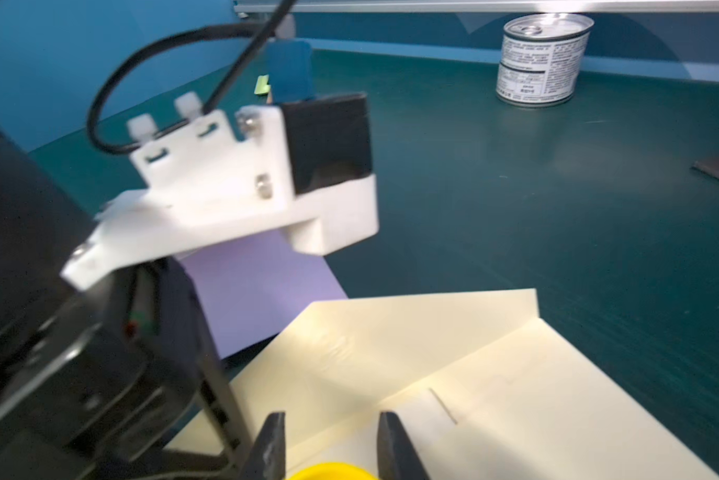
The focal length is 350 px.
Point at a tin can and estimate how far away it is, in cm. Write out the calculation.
Location: (546, 39)
Edge pixels: (538, 106), (550, 13)
Span in the image = sqrt((550 - 538)**2 + (106 - 13)**2) = 94 px
Physical span ~ 10.0 cm
Distance from the camera = focal length * physical span / span in the image = 350 * 10.0 / 94 = 37.2 cm
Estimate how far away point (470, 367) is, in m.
0.18
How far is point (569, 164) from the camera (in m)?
0.30
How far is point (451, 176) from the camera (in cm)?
30.6
